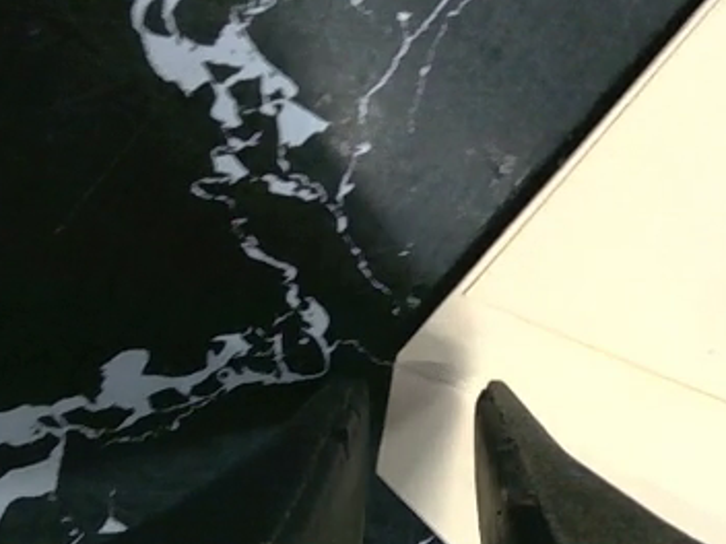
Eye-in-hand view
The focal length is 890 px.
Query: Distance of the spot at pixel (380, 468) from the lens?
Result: approx. 17 centimeters
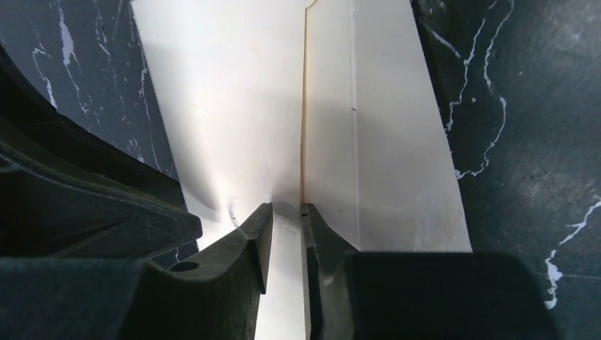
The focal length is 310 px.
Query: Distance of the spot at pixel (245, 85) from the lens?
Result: approx. 14 centimeters
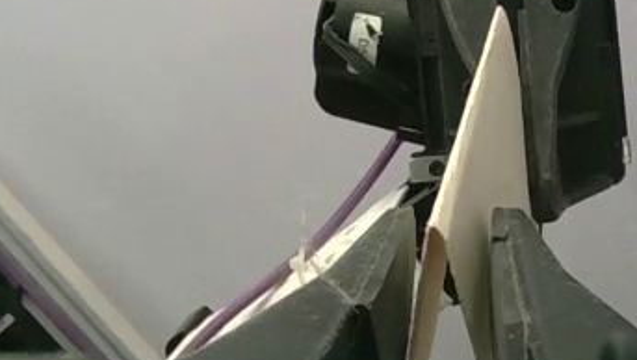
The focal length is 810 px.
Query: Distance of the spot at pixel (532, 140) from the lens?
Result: approx. 22 centimeters
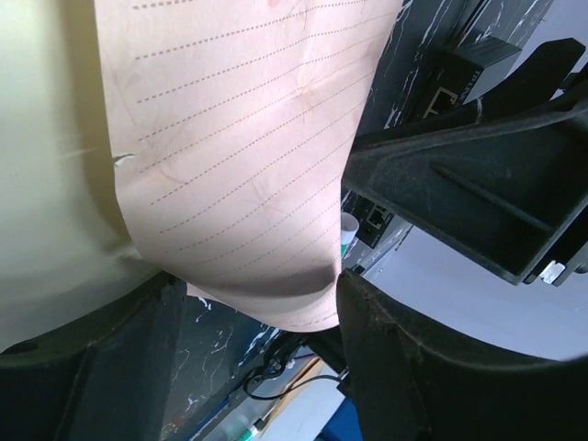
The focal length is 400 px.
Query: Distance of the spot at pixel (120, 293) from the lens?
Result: approx. 13 centimeters
